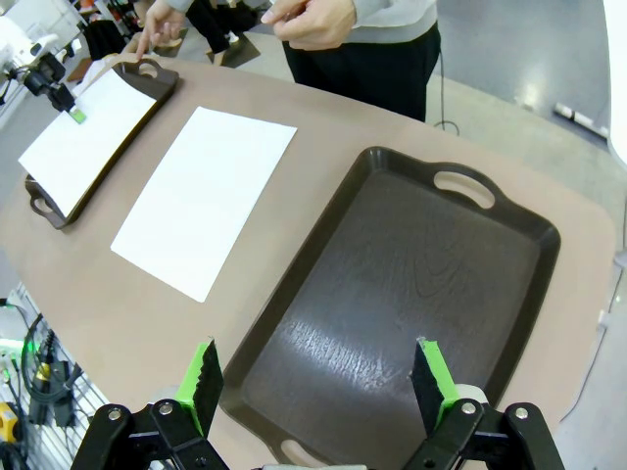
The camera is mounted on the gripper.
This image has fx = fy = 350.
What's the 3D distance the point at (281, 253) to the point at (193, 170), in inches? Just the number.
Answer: 8.6
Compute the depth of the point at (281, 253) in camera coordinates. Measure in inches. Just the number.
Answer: 18.1
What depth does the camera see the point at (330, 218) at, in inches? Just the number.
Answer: 17.3
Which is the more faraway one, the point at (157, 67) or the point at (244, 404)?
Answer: point at (157, 67)
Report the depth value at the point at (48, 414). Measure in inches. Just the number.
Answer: 22.6
